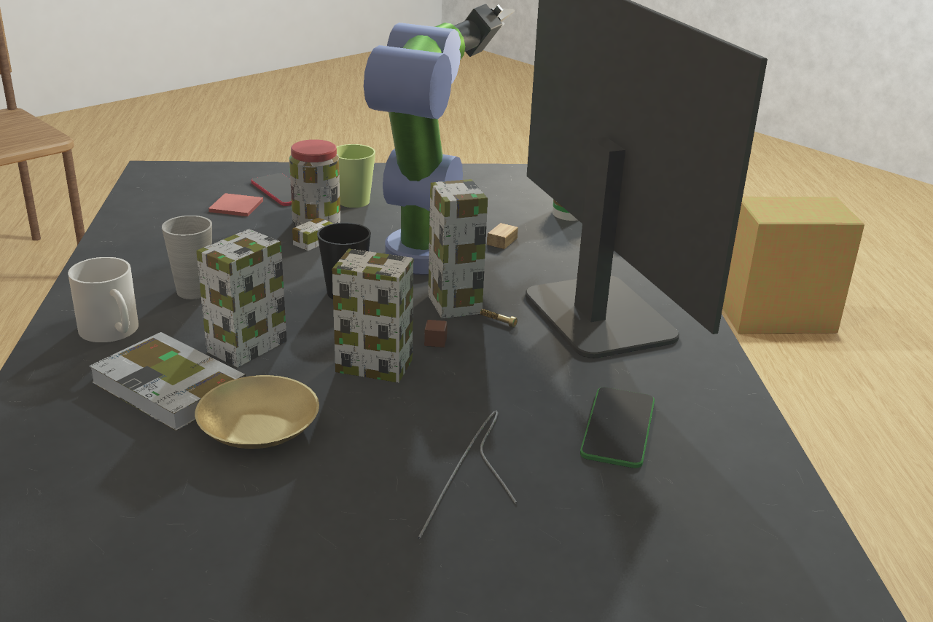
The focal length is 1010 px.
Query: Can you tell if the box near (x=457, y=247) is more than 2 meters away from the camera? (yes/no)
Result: no
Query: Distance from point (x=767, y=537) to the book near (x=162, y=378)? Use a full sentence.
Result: Going straight from the book near (x=162, y=378) to point (x=767, y=537) covers 0.77 meters.
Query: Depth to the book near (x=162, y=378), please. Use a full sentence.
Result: The distance from the camera to the book near (x=162, y=378) is 1.31 meters.
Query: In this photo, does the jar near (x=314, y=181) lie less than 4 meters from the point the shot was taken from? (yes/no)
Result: yes
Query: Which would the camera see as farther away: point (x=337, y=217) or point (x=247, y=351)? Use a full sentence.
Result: Ranking point (x=337, y=217) and point (x=247, y=351) by depth, the farther comes out as point (x=337, y=217).
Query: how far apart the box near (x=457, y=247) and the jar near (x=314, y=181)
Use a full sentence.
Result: The distance separating the box near (x=457, y=247) and the jar near (x=314, y=181) is roughly 0.38 meters.
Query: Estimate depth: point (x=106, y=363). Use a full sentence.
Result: Point (x=106, y=363) lies at roughly 1.34 meters from the camera.
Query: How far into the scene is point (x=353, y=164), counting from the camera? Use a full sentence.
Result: Point (x=353, y=164) appears at a camera distance of 1.84 meters.
